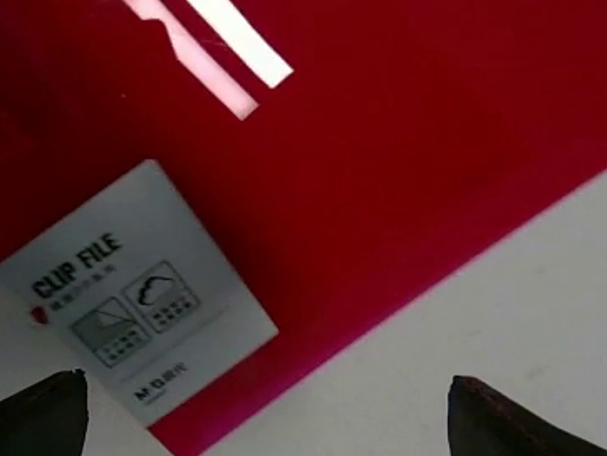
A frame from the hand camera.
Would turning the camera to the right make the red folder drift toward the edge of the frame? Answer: No
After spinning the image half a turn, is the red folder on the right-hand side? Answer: No
